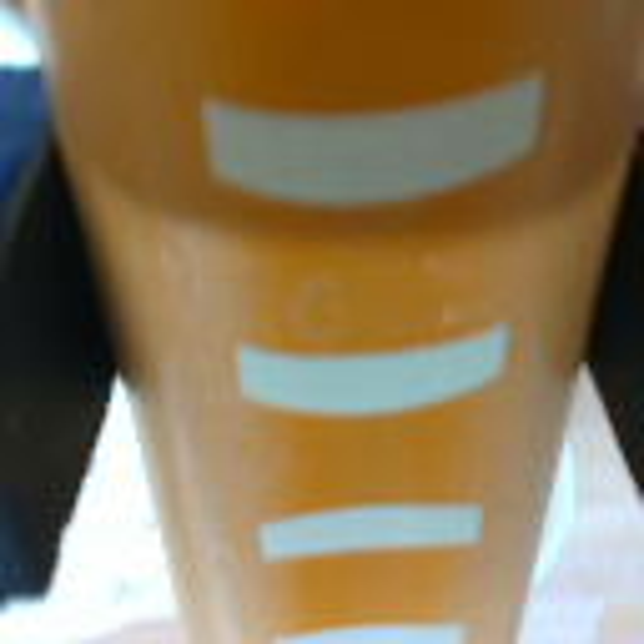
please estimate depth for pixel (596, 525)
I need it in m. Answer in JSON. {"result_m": 0.31}
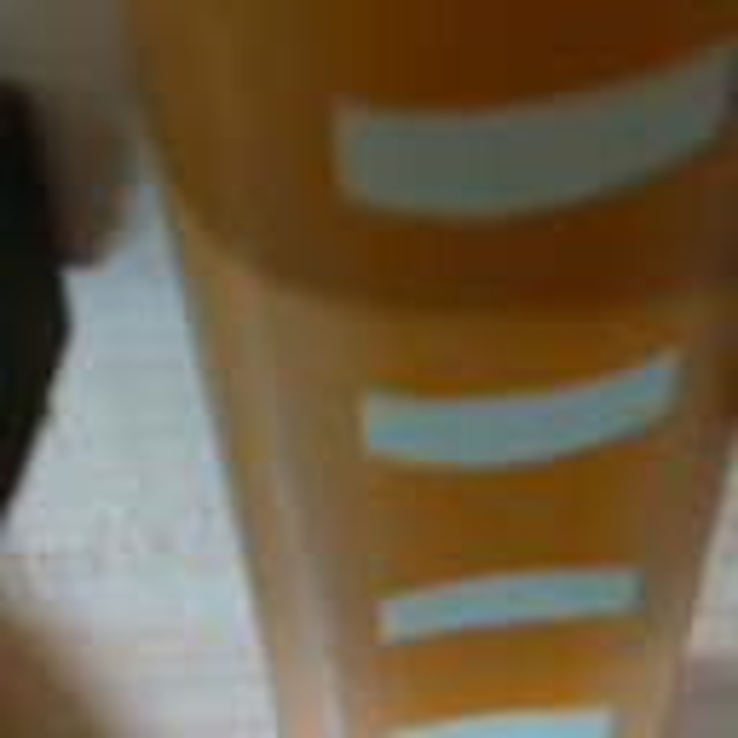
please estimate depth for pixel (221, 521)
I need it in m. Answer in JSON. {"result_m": 0.09}
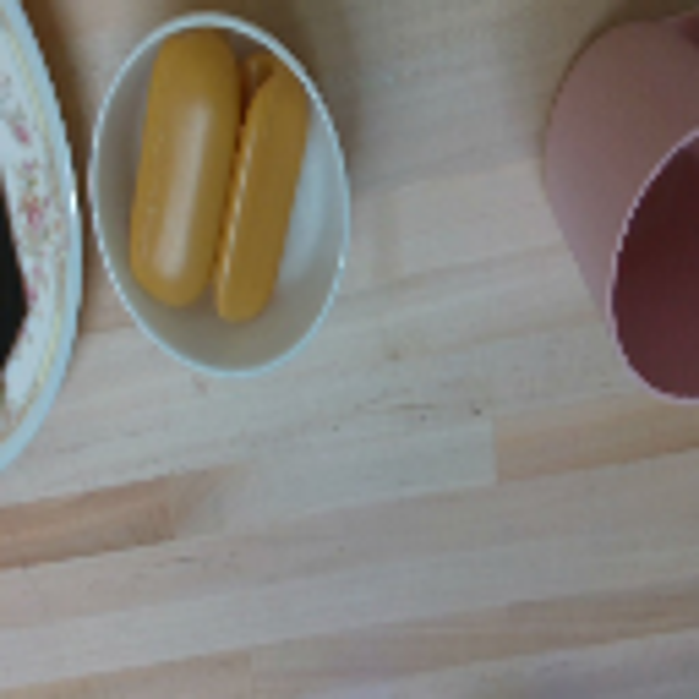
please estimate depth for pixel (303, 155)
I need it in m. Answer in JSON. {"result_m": 0.30}
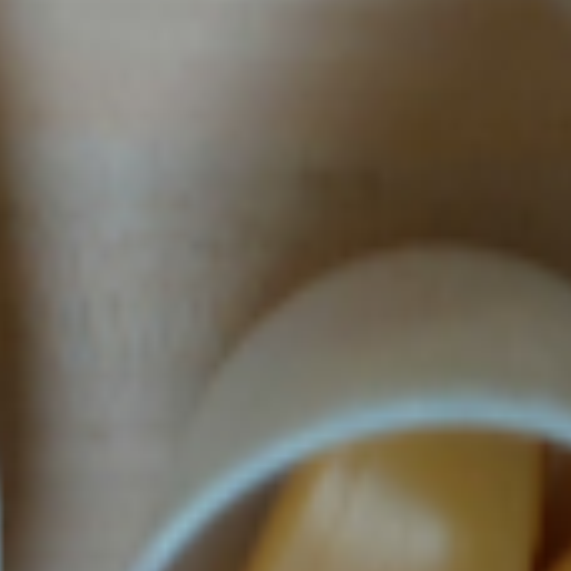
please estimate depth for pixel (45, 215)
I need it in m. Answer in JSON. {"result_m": 0.20}
